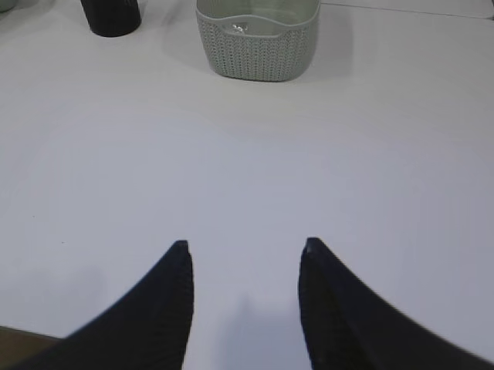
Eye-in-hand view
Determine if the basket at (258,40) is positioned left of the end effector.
no
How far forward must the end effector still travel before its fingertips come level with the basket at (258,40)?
I'd say 38.6 centimetres.
